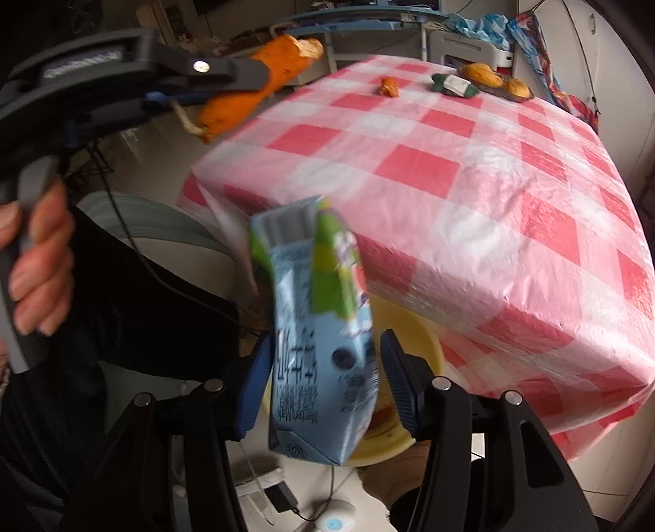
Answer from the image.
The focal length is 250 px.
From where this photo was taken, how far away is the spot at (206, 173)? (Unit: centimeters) 20.5 centimeters
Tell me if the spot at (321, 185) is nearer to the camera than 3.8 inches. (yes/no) No
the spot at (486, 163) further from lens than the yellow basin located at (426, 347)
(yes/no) No
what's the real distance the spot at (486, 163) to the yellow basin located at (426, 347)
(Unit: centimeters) 20.7 centimeters
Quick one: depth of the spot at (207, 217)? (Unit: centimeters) 26.0 centimeters
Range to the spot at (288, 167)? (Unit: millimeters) 186 millimeters
